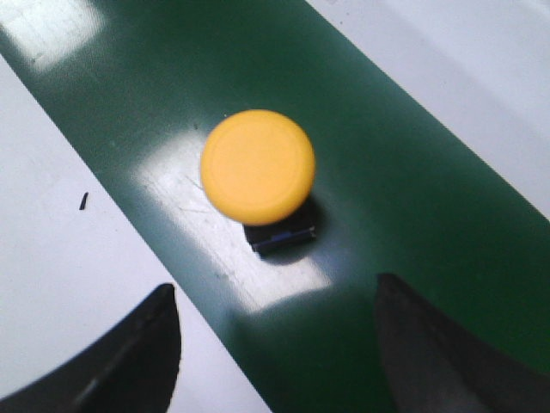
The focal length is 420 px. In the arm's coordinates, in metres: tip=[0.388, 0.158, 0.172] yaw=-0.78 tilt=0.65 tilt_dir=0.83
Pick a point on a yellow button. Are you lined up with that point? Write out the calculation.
Yellow button: pixel (259, 158)
Going straight down, the gripper lands at: (288, 317)
Error right in the image: about -0.007 m
Error up in the image: about 0.047 m
Image right, in the arm's axes = (cos(yaw), sin(yaw)) = (cos(-0.78), sin(-0.78)) = (0.711, -0.703)
Image up, in the arm's axes = (-sin(yaw), cos(yaw)) = (0.703, 0.711)
Move = error right * image right + error up * image up = -0.007 * (0.711, -0.703) + 0.047 * (0.703, 0.711) = (0.028, 0.038) m
Target = tip + move = (0.388, 0.158) + (0.028, 0.038) = (0.416, 0.196) m
Distance to move = sqrt(0.028^2 + 0.038^2) = 0.047 m
Lined up (within 0.02 m)? 0.047 >= 0.02, so no
